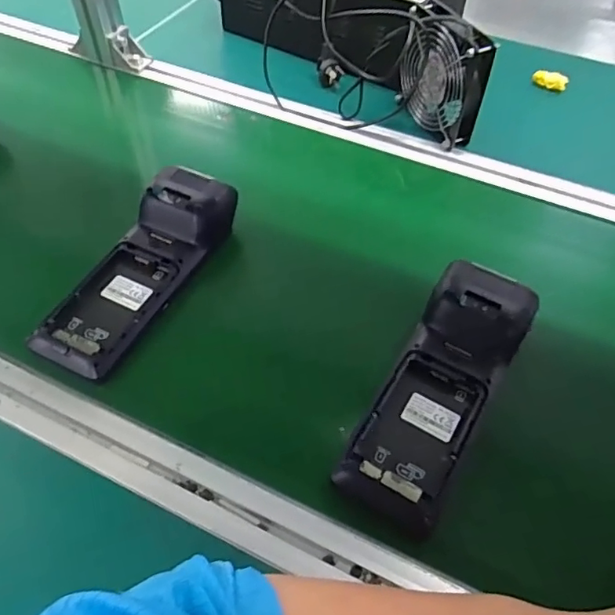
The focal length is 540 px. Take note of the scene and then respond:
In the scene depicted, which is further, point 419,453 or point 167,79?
point 167,79

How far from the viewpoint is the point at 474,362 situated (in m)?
0.43

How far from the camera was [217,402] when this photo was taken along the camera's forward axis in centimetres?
54.5

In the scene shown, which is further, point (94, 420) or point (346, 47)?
point (346, 47)

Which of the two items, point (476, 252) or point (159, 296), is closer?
point (159, 296)

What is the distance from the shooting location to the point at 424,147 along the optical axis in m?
0.63

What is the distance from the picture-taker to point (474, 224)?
0.60 metres

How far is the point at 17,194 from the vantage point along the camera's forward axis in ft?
2.26

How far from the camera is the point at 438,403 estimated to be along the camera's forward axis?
42.2 centimetres

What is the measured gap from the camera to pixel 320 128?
667mm

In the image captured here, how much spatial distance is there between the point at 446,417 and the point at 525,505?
20.2cm

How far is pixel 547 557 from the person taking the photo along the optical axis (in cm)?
52.9

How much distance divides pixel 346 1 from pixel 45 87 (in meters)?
0.43

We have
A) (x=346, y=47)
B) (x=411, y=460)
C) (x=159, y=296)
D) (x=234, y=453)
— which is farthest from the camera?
(x=346, y=47)

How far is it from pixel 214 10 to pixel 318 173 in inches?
12.75

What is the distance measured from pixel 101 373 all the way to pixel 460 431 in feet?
0.94

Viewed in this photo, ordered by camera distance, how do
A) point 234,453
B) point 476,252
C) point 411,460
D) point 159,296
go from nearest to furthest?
point 411,460, point 159,296, point 234,453, point 476,252

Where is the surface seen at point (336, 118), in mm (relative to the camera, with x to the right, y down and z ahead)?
(36, -231, 662)

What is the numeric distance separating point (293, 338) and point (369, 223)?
0.20m

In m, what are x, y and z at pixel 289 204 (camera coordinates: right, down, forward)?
(-0.022, -0.131, 0.687)

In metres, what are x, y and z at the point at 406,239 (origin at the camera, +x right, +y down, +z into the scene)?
(0.118, -0.081, 0.642)

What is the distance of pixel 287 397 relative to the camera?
1.738ft

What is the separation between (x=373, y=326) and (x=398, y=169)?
24.1 cm
